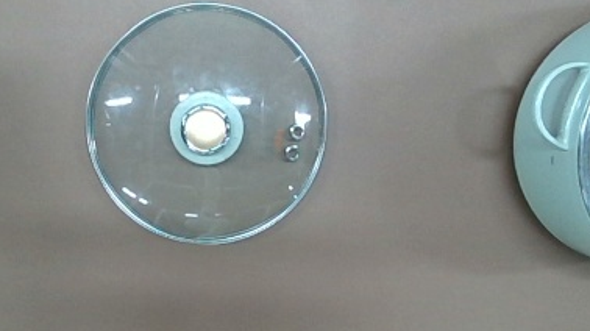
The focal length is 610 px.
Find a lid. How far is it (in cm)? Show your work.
Location: (205, 108)
Edges: (206, 3), (206, 242)
Size in pixels = 242 - 3 = 239 px
True size ≈ 23.8 cm
Distance = focal length · true size / size in pixels = 610 · 23.8 / 239 = 60.7 cm
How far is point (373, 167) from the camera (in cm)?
61.1
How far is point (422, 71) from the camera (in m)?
0.598
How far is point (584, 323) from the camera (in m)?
0.632
